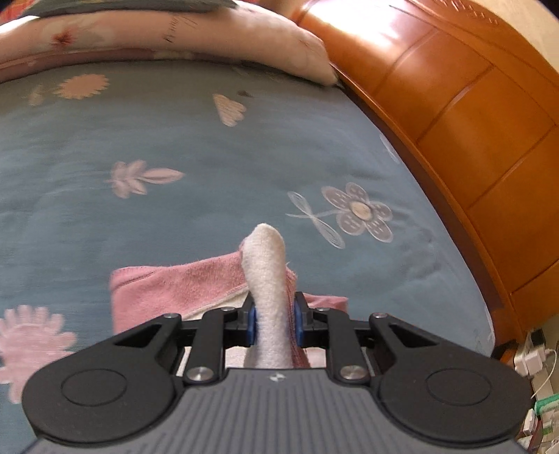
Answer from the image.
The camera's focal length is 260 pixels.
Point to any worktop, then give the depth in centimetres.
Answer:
Not visible.
I want to know how far the surface at column 95, row 404 is from the camera. Report lengths in centimetres. Round it. Number only.
Answer:
4
Find the wooden headboard and give the pixel.
Answer:
column 471, row 104
Does the surface at column 138, row 68 or the surface at column 106, row 79 sit farther from the camera?
Answer:
surface at column 138, row 68
